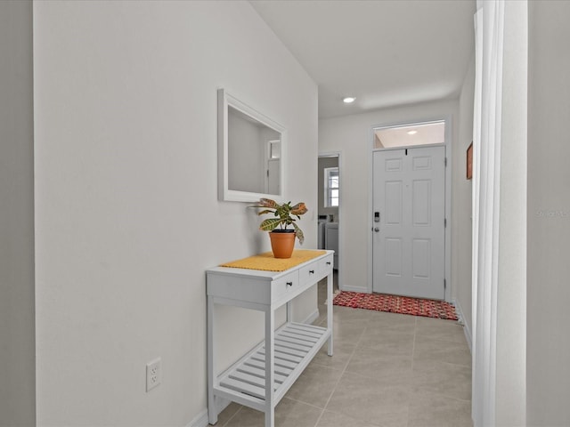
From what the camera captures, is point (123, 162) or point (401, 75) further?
point (401, 75)

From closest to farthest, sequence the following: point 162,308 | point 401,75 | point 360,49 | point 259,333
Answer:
point 162,308, point 259,333, point 360,49, point 401,75

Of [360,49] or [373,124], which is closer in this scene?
[360,49]

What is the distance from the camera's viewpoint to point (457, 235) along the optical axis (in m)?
3.94

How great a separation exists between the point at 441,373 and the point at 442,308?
1.67 metres

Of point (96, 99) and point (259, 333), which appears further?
point (259, 333)

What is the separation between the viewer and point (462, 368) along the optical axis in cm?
235

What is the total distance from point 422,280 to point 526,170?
358 cm

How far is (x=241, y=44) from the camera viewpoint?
212cm

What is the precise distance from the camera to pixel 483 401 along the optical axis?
1295 mm

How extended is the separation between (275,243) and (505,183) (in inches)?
54.2

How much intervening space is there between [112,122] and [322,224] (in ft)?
16.3

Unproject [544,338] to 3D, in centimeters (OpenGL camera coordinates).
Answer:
(59, -28, -72)

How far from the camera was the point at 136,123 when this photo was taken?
4.37 feet

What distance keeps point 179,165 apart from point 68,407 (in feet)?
3.40

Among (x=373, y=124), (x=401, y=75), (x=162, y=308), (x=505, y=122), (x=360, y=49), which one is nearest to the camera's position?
(x=505, y=122)

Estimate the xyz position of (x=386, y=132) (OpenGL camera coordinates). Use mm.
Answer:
(1421, 1133, -4504)

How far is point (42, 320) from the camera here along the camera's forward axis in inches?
39.6

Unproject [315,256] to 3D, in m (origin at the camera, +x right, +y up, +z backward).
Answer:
(0.22, -0.31, -2.31)

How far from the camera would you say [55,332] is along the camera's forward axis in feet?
3.43

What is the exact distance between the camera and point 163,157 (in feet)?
4.82

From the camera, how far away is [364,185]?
4484 mm

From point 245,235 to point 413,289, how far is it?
9.90 feet
